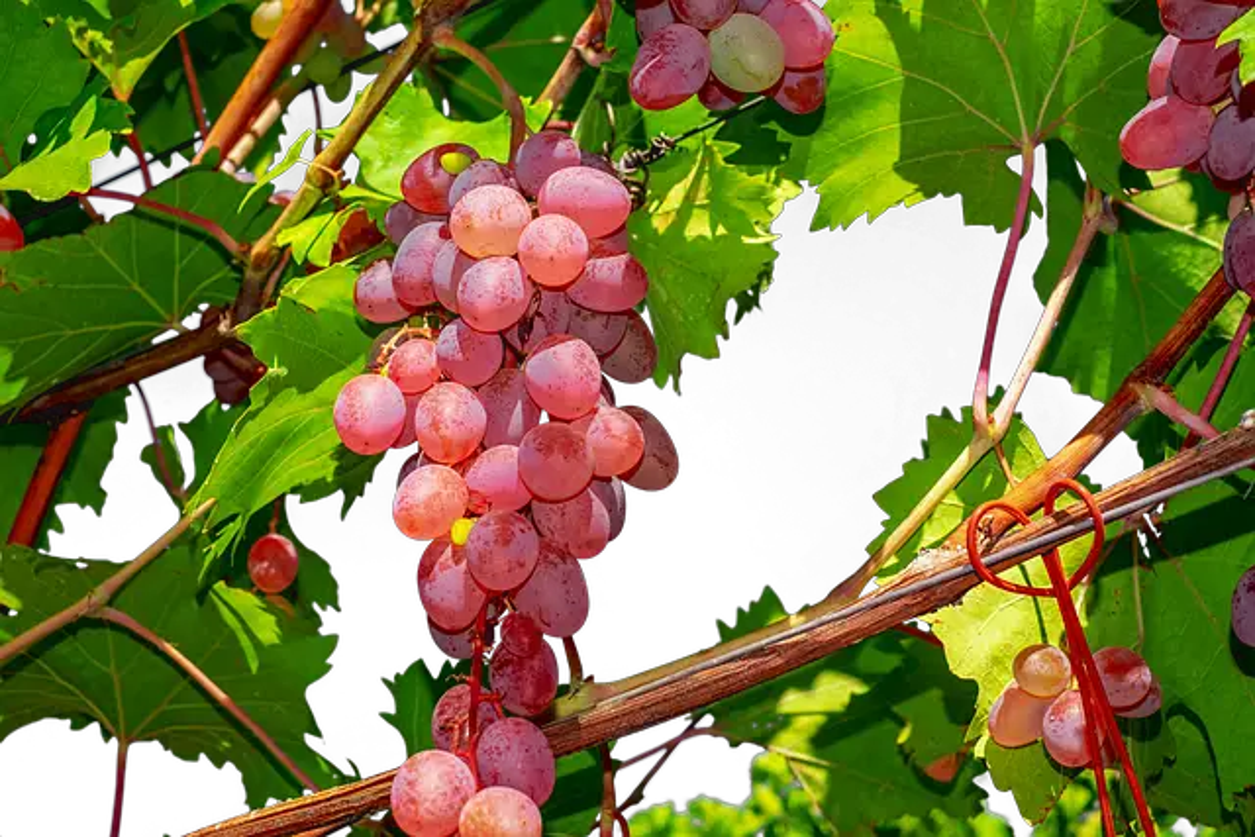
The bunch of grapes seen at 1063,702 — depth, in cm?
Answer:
58.9 cm
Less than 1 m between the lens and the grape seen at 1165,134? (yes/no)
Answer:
yes
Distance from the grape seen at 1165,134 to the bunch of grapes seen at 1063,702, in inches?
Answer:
5.5 in
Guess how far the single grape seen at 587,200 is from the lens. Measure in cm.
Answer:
56.3 cm
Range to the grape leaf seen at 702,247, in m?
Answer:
0.623 m
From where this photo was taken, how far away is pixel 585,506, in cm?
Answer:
55.5 cm
